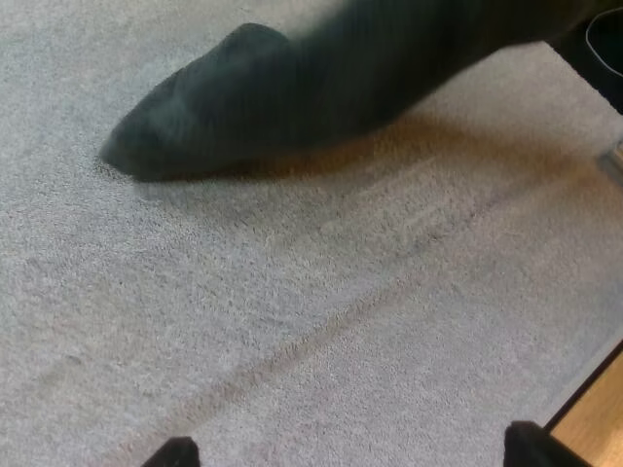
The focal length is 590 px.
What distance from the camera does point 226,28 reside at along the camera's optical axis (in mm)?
480

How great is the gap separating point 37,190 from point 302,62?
18.3cm

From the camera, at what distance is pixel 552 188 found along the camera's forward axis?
503 millimetres

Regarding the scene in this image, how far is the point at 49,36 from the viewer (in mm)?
427

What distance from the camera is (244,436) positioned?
336mm

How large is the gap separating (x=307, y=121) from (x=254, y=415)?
0.569 ft

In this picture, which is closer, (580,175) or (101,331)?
(101,331)

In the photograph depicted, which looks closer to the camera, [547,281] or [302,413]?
[302,413]

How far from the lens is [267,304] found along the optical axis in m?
0.378

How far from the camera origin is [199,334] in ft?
1.168

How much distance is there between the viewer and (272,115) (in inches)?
13.49

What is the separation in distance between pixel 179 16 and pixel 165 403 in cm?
30.4

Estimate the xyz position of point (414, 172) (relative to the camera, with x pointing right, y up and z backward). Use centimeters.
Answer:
(7.2, 5.6, -46.6)

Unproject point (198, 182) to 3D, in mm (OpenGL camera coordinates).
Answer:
(-85, 42, -405)

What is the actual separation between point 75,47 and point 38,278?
0.183m

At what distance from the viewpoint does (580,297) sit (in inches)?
17.89

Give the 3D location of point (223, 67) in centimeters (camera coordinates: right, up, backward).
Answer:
(-5.6, 10.0, -33.9)

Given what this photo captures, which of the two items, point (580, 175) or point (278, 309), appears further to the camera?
point (580, 175)

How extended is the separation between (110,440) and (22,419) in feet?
0.149

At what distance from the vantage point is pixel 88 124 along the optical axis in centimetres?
40.2

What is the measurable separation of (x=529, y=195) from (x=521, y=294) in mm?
96
